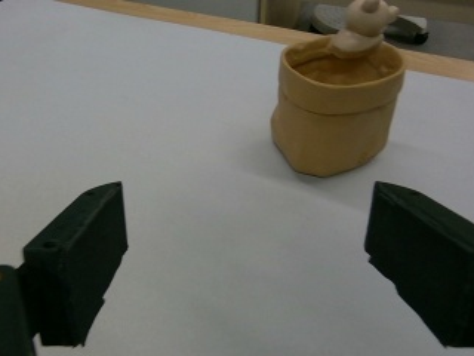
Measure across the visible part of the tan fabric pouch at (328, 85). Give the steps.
Actual span ≈ 7.3 cm
Edges: (279, 78), (399, 95)
Apparent span = √((399 − 279)² + (95 − 78)²) = 121 px
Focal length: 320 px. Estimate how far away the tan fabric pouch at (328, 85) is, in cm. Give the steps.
Distance from the camera = focal length × actual span / apparent span = 320 × 7.3 / 121 = 19.3 cm
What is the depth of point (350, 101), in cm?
18.1
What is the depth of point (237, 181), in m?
0.23
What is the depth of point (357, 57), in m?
0.21
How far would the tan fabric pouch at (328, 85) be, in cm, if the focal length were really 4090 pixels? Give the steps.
Distance from the camera = focal length × actual span / apparent span = 4090 × 7.3 / 121 = 246.8 cm
